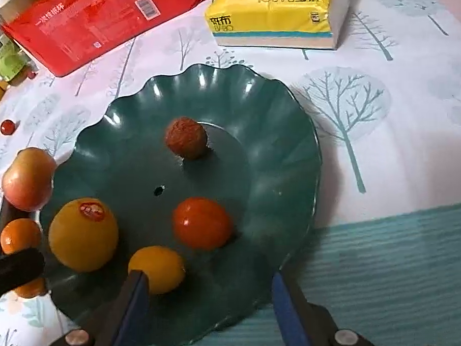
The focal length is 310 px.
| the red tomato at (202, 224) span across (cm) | 3.8 |
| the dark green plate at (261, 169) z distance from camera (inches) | 8.5 |
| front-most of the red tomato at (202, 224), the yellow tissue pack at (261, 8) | red tomato |
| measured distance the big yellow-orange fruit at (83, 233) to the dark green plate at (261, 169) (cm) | 13.2 |
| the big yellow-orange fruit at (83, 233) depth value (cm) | 20.2 |
